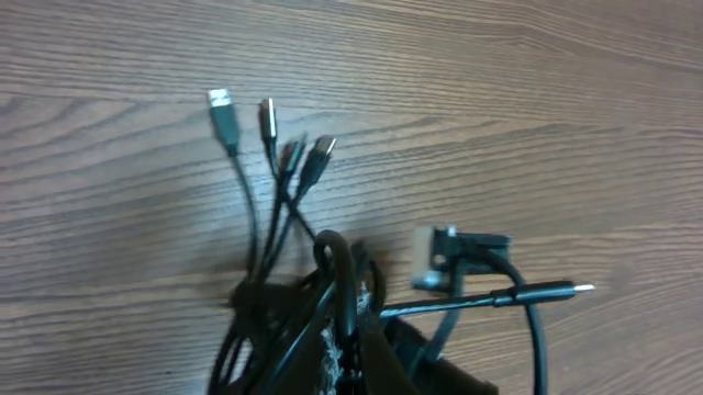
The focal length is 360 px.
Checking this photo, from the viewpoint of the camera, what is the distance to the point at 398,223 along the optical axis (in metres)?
0.306

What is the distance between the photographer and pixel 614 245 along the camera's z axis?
16.11 inches

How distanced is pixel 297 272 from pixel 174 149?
124mm

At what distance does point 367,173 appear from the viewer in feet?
0.976

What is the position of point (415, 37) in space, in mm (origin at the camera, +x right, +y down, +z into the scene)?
(57, -144, 320)

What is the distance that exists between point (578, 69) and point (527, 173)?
14.6 cm

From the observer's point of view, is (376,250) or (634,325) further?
(634,325)

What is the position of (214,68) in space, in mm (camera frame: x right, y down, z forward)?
(-99, -94, 256)

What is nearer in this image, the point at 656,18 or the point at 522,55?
the point at 522,55

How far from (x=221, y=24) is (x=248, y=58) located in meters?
0.030

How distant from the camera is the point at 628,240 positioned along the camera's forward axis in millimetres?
419

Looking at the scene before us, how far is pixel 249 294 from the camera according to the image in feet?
0.654

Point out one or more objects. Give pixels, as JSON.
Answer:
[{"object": "cables", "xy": [288, 302]}, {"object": "silver-tipped plug", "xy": [540, 293]}]

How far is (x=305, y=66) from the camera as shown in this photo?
0.923 ft

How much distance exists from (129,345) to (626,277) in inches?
19.81

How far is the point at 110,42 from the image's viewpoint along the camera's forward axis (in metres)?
0.232

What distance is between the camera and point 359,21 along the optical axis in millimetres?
300

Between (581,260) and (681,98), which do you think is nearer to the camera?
(581,260)
